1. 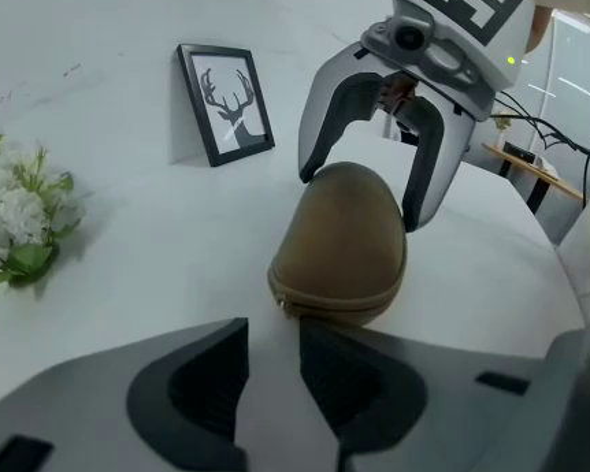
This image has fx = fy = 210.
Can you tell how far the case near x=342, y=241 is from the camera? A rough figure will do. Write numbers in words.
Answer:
one hundred five millimetres
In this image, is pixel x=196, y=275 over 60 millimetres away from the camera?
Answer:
yes
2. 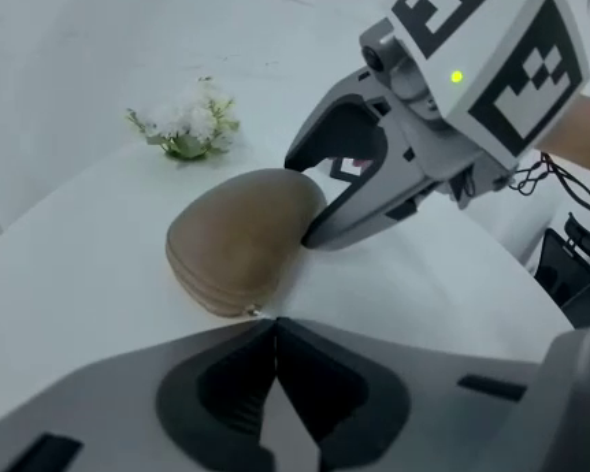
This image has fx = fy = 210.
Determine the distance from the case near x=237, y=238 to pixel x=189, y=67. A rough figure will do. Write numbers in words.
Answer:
four hundred eight millimetres
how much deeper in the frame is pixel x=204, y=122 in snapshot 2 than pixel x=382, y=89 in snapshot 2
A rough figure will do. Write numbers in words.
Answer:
one hundred nineteen millimetres
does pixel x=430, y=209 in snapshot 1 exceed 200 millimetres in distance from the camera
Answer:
no
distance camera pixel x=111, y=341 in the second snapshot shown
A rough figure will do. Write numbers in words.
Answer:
seventy-nine millimetres
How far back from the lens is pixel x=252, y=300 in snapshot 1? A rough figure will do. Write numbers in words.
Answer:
one hundred thirty-three millimetres
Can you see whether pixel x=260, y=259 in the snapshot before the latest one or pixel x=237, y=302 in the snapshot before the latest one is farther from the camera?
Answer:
pixel x=260, y=259 in the snapshot before the latest one
